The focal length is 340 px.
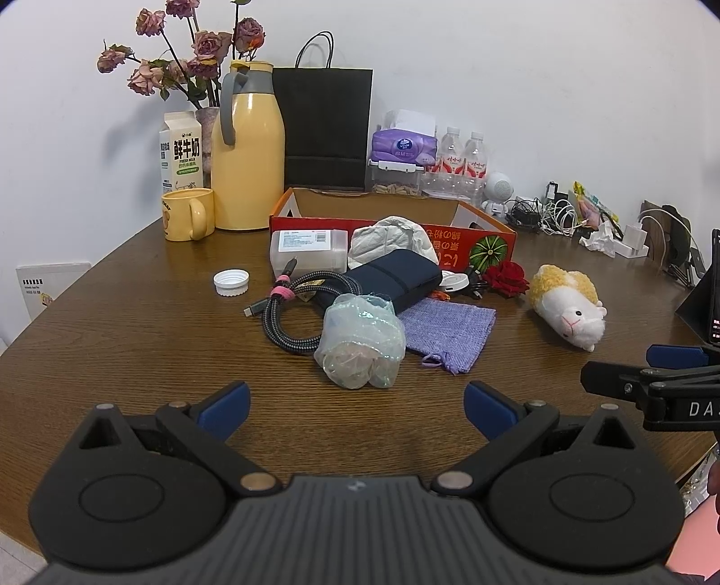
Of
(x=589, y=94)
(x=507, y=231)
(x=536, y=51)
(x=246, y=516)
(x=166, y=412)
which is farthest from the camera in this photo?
(x=589, y=94)

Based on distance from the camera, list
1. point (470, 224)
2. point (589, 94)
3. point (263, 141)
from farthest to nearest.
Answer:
point (589, 94), point (470, 224), point (263, 141)

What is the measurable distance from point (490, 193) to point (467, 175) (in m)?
0.083

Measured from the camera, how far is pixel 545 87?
696 millimetres

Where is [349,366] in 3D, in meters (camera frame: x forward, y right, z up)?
(0.223, -0.006, -0.045)

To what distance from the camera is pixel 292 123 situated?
0.624 meters

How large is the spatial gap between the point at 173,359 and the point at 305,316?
134 mm

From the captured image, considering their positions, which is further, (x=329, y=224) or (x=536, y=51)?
(x=536, y=51)

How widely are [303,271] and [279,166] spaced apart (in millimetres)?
302

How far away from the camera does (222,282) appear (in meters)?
0.345

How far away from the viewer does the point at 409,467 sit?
0.181 metres

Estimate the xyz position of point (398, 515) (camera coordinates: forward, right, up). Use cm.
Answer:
(5.0, 0.7, -3.8)

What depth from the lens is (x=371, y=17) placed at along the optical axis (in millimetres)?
595

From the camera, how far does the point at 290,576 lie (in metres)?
0.036

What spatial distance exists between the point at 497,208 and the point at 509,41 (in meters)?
0.489

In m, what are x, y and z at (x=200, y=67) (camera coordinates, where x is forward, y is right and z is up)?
(0.456, -0.289, 0.428)

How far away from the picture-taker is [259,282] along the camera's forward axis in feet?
1.280

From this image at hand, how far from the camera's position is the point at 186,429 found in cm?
7.7

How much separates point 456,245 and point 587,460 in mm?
385

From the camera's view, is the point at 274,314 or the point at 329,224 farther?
the point at 329,224

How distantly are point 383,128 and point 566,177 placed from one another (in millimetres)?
585

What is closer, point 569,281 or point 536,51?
point 569,281

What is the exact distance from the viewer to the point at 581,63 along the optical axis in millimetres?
651
